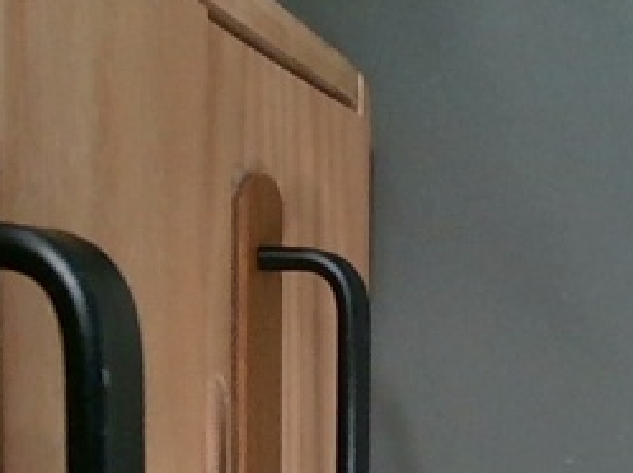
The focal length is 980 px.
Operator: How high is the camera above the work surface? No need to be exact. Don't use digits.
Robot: Forty centimetres.
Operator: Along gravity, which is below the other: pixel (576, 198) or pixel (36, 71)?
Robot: Pixel (576, 198).
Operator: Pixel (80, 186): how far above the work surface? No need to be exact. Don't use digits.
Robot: Twenty-three centimetres.
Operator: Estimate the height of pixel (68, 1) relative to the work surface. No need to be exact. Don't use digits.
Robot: Twenty-three centimetres.
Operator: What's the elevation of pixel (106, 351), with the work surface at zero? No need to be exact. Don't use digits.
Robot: Twenty-eight centimetres.
